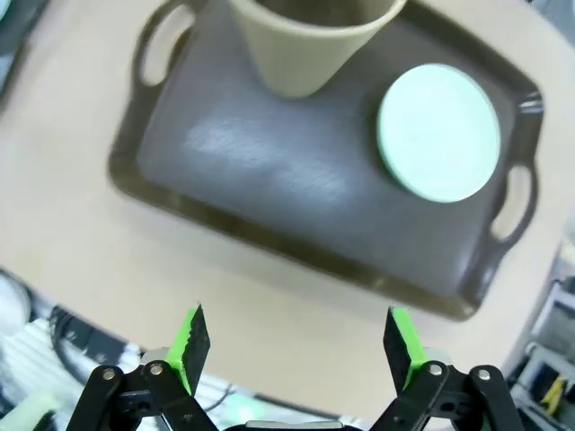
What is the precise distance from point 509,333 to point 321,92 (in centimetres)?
37.3

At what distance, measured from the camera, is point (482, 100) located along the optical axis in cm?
23.6

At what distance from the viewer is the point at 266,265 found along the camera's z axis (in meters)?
0.304

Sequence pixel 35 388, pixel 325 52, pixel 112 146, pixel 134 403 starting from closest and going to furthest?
pixel 134 403 → pixel 325 52 → pixel 112 146 → pixel 35 388

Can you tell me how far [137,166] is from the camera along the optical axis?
276 millimetres

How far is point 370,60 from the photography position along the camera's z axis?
0.278m

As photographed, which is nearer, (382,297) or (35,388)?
(382,297)

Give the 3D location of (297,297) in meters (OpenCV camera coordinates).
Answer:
(0.009, 0.073, 0.311)

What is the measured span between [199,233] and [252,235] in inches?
2.04

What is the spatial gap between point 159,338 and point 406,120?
0.312 m

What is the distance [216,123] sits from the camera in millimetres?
276

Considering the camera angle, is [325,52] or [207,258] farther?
[207,258]

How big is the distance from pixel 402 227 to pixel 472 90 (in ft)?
0.477

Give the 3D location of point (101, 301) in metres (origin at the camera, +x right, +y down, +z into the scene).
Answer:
(-0.197, 0.083, 0.299)

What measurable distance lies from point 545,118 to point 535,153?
0.255 ft

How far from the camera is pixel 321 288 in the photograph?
311mm

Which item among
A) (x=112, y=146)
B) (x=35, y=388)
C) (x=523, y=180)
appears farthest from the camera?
(x=35, y=388)

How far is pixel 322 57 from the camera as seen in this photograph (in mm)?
151

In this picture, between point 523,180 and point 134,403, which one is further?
point 523,180

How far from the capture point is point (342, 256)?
303 mm

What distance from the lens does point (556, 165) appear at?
1.022 feet

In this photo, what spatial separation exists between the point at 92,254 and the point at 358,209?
268 mm

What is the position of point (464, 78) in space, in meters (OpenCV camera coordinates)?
(0.151, -0.123, 0.232)
